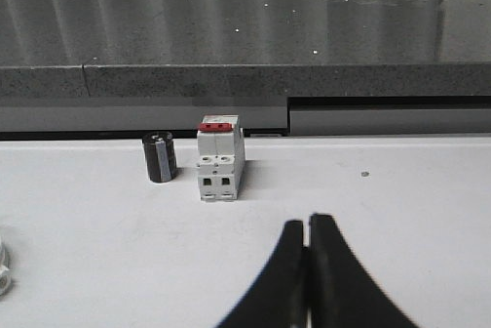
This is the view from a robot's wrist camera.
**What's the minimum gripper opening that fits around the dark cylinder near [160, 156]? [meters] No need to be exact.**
0.03 meters

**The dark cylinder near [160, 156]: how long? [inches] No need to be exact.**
2 inches

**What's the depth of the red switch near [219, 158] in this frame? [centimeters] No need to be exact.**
44 centimeters

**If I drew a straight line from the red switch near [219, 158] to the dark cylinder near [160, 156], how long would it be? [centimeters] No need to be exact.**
7 centimeters

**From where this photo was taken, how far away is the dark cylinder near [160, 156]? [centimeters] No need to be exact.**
48 centimeters

